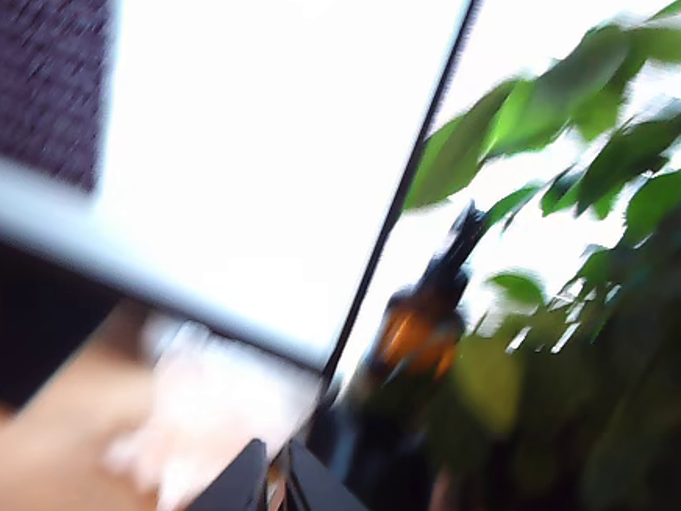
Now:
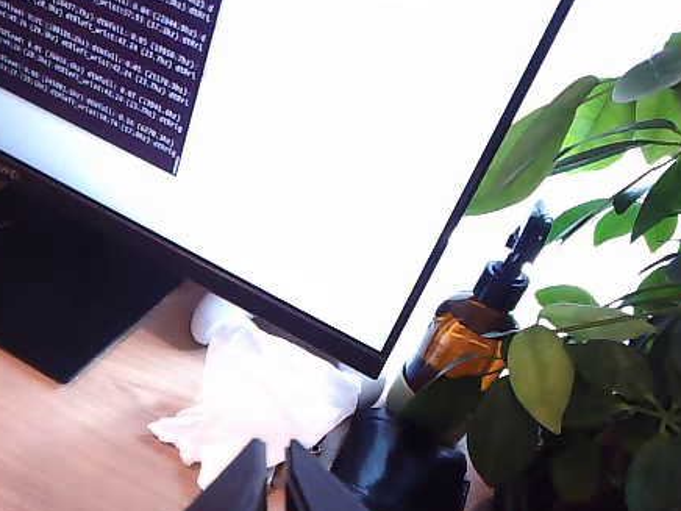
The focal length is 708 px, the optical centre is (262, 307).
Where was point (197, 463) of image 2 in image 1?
[156, 486]
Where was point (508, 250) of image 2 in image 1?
[450, 240]
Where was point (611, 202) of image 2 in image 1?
[550, 185]
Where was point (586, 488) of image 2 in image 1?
[545, 477]
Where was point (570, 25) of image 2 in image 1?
[488, 21]
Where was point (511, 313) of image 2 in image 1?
[458, 305]
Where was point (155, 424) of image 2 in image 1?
[111, 448]
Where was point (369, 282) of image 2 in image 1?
[311, 292]
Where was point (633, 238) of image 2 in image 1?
[577, 212]
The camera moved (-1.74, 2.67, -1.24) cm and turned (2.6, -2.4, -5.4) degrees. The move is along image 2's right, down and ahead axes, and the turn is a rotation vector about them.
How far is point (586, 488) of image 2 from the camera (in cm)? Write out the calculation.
Match in image 1: (545, 477)
Lens distortion: small
With the camera's turn undone = (545, 477) rotated by (-2.6, 2.4, 5.4) degrees = (564, 543)
Parallax in y = 543 - 488 = 55 px
Pixels from centre = 543 - 307 = 236 px
Depth = (focal length * move down - pixels from centre * move ahead) / parallax = (708 * 2.67 - 236 * (-1.24)) / 55 = (1890.36 - (-292.64)) / 55 = 2183 / 55 = 39.7 cm
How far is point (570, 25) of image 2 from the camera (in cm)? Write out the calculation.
Match in image 1: (488, 21)
Lens distortion: small
With the camera's turn undone = (488, 21) rotated by (-2.6, 2.4, 5.4) degrees = (542, 77)
Parallax in y = 77 - 25 = 52 px
Pixels from centre = 77 - 307 = -230 px
Depth = (focal length * move down - pixels from centre * move ahead) / parallax = (708 * 2.67 - (-230) * (-1.24)) / 52 = (1890.36 - 285.2) / 52 = 1605.16 / 52 = 30.9 cm
